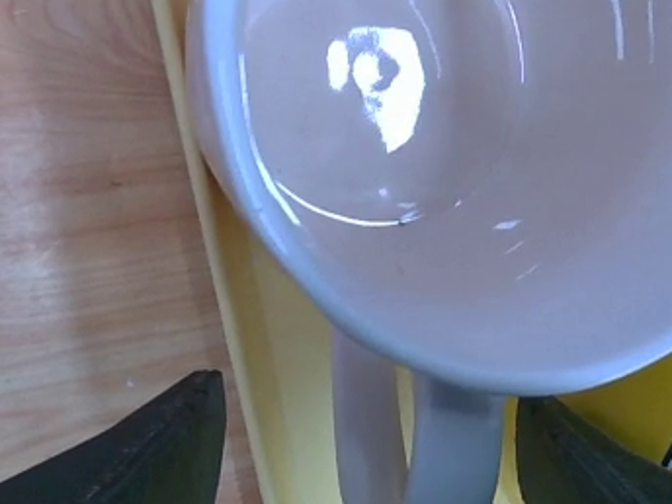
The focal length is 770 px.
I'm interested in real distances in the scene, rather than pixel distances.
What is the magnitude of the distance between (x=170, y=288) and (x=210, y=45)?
0.102 meters

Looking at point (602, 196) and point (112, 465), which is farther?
point (602, 196)

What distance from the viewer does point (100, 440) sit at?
0.352ft

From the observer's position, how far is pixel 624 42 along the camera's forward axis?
137 millimetres

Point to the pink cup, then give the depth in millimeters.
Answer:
(516, 86), 179 millimeters

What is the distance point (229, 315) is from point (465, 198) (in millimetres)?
61

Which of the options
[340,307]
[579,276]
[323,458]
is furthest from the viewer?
[323,458]

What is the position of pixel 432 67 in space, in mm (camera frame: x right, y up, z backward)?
(22, 42, -177)

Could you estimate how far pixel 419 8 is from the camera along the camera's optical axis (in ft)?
0.576

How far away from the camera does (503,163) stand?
177mm

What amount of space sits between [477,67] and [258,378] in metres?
0.089

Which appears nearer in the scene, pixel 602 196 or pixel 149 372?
pixel 602 196

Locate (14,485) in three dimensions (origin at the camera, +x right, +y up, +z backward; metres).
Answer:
(-0.038, -0.028, -0.091)

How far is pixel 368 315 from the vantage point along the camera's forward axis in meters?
0.095

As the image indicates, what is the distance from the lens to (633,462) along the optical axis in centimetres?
10.0

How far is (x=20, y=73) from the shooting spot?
164 mm

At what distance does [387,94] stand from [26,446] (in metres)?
0.116

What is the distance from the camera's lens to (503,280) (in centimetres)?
13.2
